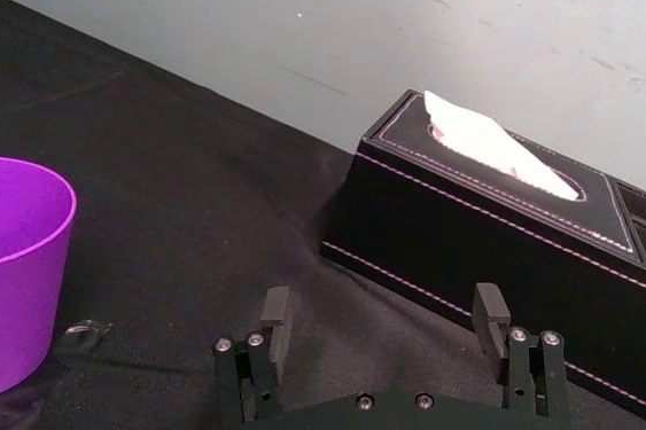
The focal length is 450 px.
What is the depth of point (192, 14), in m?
0.74
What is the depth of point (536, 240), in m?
0.26
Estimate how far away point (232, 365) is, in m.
0.15
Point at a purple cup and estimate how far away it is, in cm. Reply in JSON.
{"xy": [17, 271], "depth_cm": 15.0}
